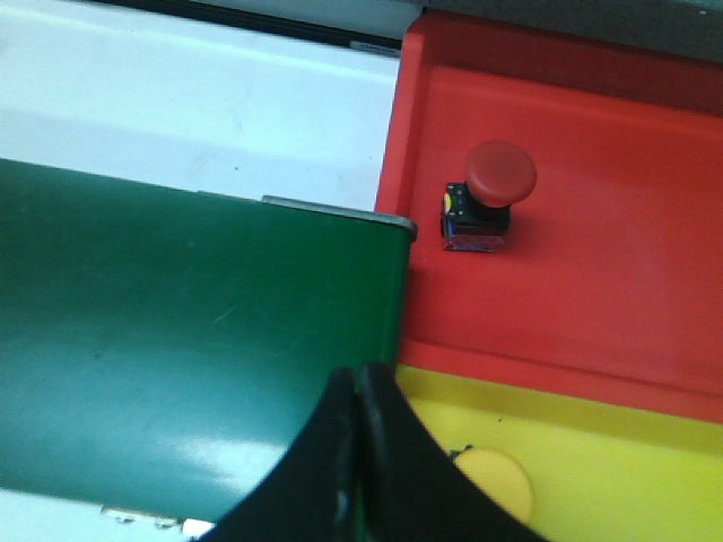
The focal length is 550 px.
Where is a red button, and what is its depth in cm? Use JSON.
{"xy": [487, 201], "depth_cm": 29.0}
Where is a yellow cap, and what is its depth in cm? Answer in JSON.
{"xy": [494, 480], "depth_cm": 23.1}
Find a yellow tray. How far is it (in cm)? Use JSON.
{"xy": [609, 451], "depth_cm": 31.2}
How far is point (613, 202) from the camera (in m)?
0.379
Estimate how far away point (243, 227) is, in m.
0.272
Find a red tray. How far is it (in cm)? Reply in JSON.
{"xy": [634, 282], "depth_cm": 35.5}
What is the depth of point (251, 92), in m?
0.397
